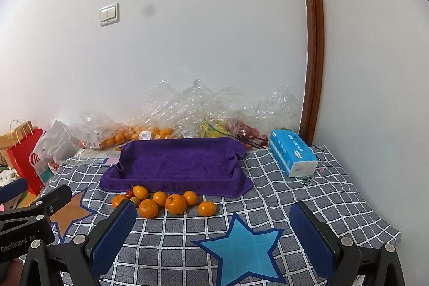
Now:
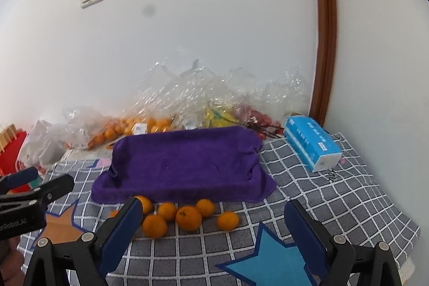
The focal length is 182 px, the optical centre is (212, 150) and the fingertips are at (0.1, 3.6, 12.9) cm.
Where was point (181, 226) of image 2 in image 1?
[169, 210]
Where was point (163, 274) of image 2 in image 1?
[148, 244]
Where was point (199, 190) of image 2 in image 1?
[187, 183]
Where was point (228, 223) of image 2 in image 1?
[206, 210]
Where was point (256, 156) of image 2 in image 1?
[237, 161]
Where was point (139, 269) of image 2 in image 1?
[131, 240]
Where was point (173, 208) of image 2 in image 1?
[165, 196]
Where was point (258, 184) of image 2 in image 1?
[237, 183]
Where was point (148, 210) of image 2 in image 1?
[145, 197]
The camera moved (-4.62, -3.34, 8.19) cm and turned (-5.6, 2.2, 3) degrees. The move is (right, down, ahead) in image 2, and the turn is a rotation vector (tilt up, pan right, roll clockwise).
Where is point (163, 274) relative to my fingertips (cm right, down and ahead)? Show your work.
In image 1: (148, 244)
Lens distortion: too large to triangulate
Depth ≈ 21.7 cm
Right of the camera ≈ -7.4 cm
Down from the camera ≈ 18.6 cm
From the fingertips = (right, down, depth) − fingertips = (-7.4, 18.6, 21.7) − (0.1, 3.6, 12.9) = (-7.5, 15.0, 8.8) cm
Is that point where the fingertips would close? no
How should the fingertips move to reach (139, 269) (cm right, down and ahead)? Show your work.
In image 1: (131, 240)
Lens distortion: too large to triangulate
Depth ≈ 22.2 cm
Right of the camera ≈ -11.4 cm
Down from the camera ≈ 18.7 cm
From the fingertips = (right, down, depth) − fingertips = (-11.4, 18.7, 22.2) − (0.1, 3.6, 12.9) = (-11.5, 15.1, 9.3) cm
Is that point where the fingertips would close? no
